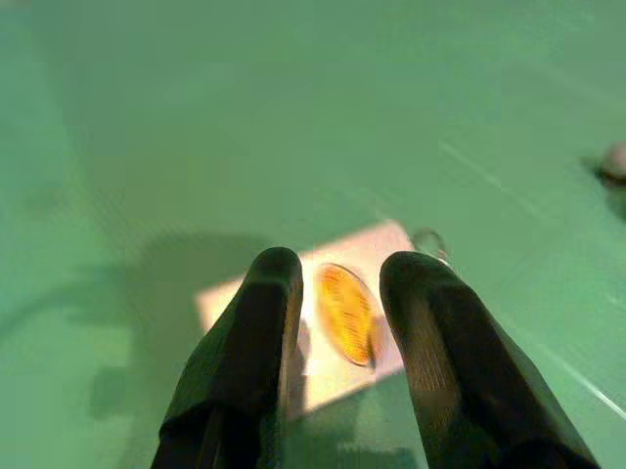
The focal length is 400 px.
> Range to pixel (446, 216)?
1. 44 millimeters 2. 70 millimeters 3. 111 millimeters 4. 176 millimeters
4
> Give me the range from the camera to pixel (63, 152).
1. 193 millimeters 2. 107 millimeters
1
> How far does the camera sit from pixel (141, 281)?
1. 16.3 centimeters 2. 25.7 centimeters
1
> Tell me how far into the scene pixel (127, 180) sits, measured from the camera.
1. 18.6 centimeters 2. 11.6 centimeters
1
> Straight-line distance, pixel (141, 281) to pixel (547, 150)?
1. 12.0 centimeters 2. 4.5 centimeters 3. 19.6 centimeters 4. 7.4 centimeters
3
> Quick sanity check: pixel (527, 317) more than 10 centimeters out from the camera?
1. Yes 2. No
1
